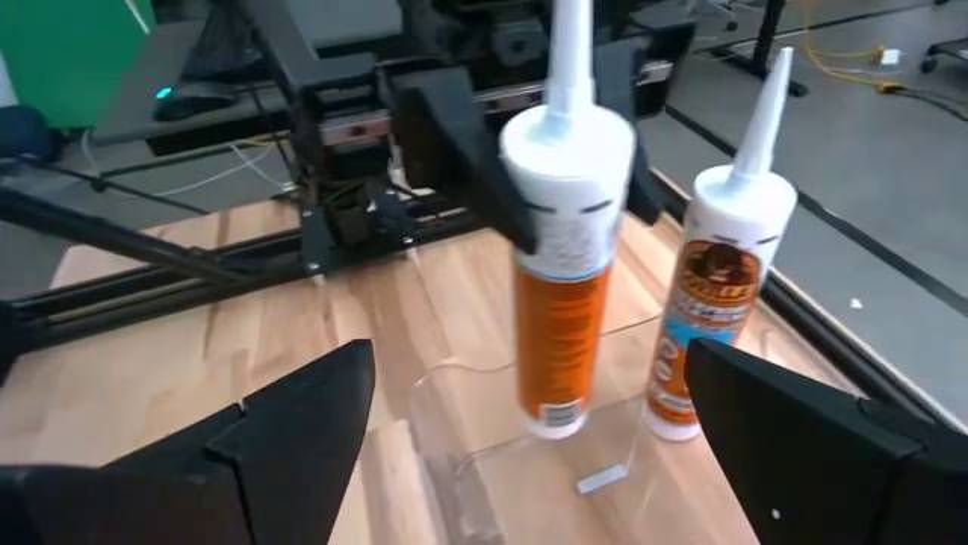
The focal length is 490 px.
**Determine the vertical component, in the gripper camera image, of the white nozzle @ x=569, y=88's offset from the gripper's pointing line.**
Up by 56 mm

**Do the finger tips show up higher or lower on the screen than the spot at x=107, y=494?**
Higher

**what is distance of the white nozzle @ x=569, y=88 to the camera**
Approx. 164 mm

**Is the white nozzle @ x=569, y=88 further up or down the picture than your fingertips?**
Up

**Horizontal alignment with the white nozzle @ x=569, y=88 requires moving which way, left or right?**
Right

